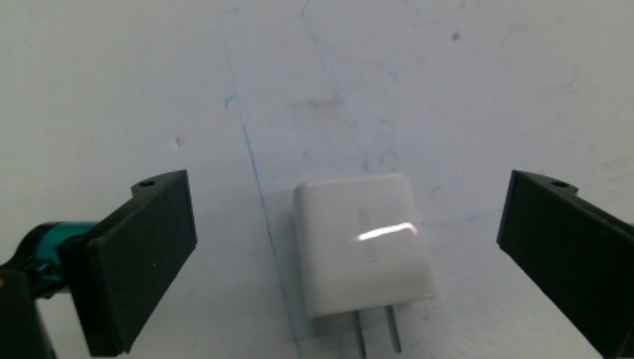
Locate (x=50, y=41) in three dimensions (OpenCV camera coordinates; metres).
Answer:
(-0.148, -0.077, 0.179)

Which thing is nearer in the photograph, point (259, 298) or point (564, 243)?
point (564, 243)

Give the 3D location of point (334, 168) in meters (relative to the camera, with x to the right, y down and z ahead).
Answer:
(0.008, -0.006, 0.159)

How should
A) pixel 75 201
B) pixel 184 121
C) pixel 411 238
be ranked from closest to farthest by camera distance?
pixel 411 238 → pixel 75 201 → pixel 184 121

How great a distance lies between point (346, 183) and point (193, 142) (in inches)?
3.25

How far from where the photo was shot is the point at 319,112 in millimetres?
173

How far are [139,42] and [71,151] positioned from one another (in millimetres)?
75

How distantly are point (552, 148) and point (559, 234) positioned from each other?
12.5cm

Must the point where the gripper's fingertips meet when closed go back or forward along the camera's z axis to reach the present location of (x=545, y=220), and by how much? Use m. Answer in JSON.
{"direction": "back", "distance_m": 0.031}

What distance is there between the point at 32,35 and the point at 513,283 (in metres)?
0.278

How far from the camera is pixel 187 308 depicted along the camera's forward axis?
126 millimetres

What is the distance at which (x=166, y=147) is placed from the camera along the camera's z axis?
15.7 cm

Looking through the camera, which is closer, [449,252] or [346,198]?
[346,198]

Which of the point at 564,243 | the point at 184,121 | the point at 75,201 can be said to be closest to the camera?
the point at 564,243

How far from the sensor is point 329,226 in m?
0.115

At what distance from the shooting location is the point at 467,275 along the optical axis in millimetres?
142

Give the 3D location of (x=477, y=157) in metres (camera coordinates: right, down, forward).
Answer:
(0.084, -0.011, 0.170)

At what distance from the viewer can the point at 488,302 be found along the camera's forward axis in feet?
0.451

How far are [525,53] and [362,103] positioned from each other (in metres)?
0.121

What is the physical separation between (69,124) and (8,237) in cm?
5.6

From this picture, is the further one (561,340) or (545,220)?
(561,340)

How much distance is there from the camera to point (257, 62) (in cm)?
18.5

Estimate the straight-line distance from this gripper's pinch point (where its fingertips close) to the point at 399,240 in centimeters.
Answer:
2.4

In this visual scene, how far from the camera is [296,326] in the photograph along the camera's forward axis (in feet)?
0.418

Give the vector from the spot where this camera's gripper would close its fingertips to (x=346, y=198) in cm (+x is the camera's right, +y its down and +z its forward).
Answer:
(0.1, -0.1, 0.7)

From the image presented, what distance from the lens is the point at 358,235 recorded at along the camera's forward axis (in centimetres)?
11.5

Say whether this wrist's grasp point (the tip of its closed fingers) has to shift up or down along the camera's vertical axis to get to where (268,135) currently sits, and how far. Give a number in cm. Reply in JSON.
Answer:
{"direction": "up", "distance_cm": 3.0}
